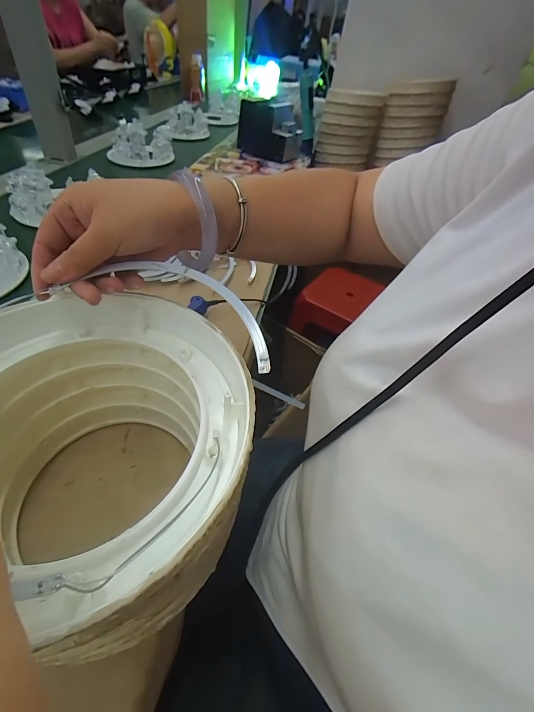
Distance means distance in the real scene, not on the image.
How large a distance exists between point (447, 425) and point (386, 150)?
137.7cm

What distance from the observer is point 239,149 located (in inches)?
42.16

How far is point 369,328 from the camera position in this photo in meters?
0.22

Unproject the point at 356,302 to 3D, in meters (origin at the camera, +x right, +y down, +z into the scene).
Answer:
(0.292, -0.179, 1.091)

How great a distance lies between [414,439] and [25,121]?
1.52 meters

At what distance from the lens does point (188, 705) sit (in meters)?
0.29

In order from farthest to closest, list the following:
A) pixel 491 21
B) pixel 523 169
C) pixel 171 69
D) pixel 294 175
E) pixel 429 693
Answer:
pixel 171 69 → pixel 491 21 → pixel 294 175 → pixel 523 169 → pixel 429 693

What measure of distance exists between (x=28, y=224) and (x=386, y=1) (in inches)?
50.13

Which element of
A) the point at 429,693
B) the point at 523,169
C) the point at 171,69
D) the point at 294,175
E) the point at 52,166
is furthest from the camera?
the point at 171,69

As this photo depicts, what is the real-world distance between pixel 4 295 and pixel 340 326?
854 millimetres

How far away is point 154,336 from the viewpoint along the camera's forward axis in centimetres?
26.9

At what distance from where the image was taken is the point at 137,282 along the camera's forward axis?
0.23 metres

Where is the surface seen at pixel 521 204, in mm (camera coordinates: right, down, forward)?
(139, -84, 187)

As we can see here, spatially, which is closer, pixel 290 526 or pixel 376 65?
pixel 290 526

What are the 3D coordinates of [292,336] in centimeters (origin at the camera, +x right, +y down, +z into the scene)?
(7.2, -6.3, 99.7)

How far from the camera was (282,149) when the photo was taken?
1034 millimetres

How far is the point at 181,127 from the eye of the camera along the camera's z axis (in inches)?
44.13

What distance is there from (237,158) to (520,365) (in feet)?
3.67

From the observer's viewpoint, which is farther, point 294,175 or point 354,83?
point 354,83

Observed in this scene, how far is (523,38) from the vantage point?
3.808 feet

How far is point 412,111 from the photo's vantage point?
1.11m

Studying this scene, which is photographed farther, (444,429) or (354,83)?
(354,83)

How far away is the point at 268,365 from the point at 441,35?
157.3cm
